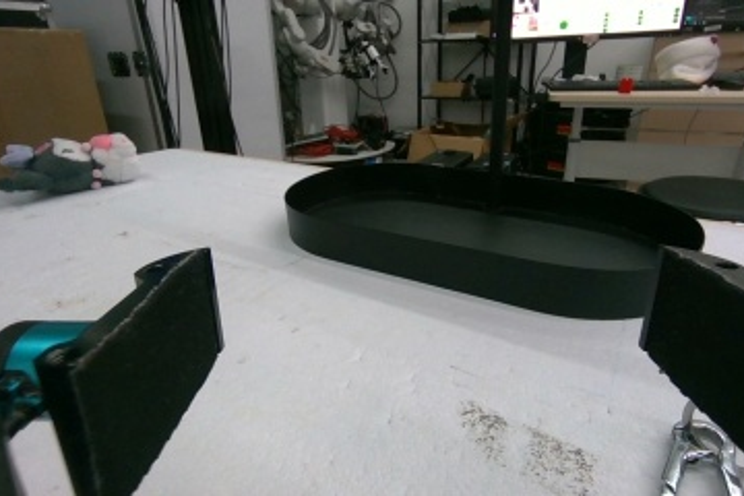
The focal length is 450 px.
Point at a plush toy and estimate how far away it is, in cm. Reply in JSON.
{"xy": [67, 166], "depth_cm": 46.9}
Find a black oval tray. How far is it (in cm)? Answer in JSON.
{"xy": [420, 218], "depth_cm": 38.2}
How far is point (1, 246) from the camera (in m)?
0.35
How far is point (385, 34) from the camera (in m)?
3.16
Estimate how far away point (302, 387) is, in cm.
19.5
